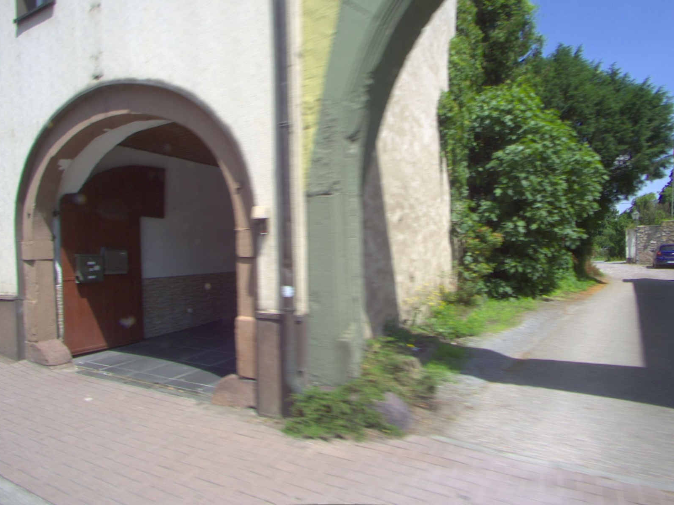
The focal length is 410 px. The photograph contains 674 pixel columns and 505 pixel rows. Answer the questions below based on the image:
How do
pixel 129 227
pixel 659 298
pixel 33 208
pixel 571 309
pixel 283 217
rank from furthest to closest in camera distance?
pixel 659 298, pixel 571 309, pixel 129 227, pixel 33 208, pixel 283 217

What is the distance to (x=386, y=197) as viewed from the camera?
5187 millimetres

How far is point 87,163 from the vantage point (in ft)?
19.1

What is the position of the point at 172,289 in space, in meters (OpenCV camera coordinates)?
(-3.07, 0.67, 7.70)

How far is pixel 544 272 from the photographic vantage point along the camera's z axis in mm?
9628

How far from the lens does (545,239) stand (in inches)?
391

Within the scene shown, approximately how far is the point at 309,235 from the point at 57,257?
15.1ft

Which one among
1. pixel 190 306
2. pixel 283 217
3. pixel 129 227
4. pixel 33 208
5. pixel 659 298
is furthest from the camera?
pixel 659 298

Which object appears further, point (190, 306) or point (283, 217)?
point (190, 306)

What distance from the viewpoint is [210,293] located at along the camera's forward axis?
8.49 m

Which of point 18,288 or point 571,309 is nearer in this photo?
point 18,288

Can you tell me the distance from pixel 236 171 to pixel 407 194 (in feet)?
9.50

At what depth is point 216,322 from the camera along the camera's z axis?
27.9 ft

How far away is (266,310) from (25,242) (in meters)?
4.21

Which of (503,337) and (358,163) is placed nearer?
(358,163)

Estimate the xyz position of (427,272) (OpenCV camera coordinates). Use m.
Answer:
(1.53, 0.33, 6.99)

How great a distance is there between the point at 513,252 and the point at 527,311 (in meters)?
1.95

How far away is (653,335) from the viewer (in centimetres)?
617

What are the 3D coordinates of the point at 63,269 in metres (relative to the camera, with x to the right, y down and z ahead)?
(-3.90, 0.24, 5.88)

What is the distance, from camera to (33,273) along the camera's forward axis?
5626 mm

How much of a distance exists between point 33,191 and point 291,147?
4270 mm

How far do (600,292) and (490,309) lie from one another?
19.1 feet

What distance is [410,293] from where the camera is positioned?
6.03 m
